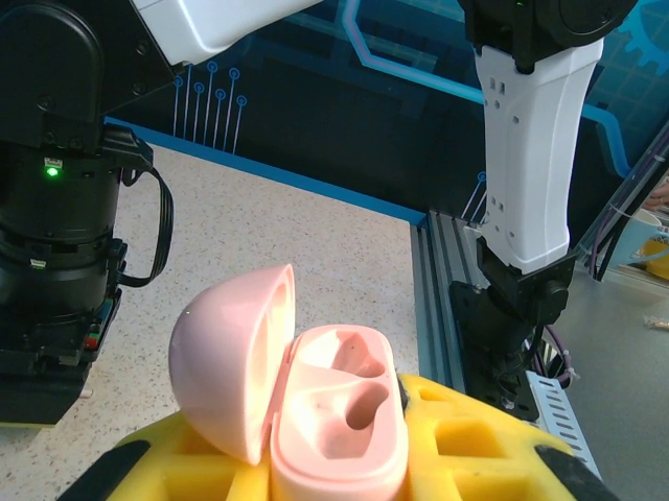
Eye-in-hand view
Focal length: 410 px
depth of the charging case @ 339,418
I'd say 6.7 centimetres.
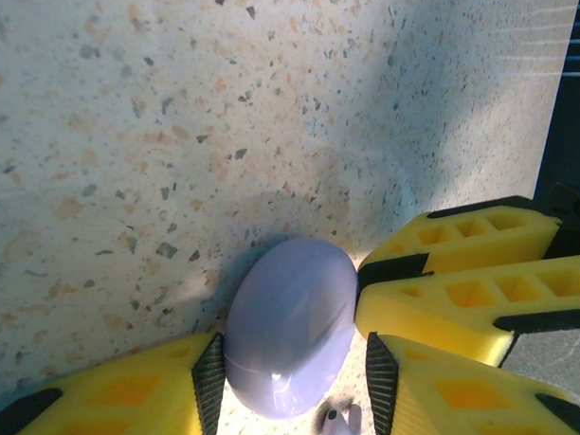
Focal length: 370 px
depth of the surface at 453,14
I'd say 15.9 centimetres.
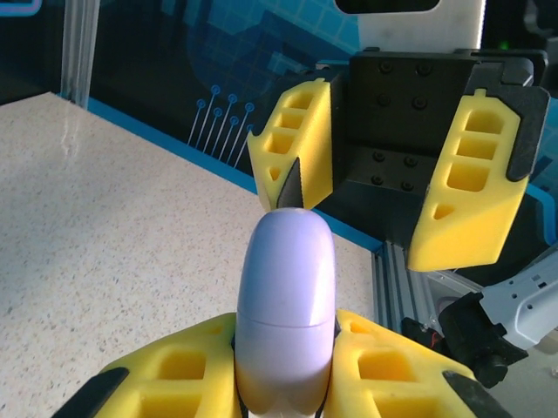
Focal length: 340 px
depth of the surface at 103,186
I'd say 51.4 centimetres.
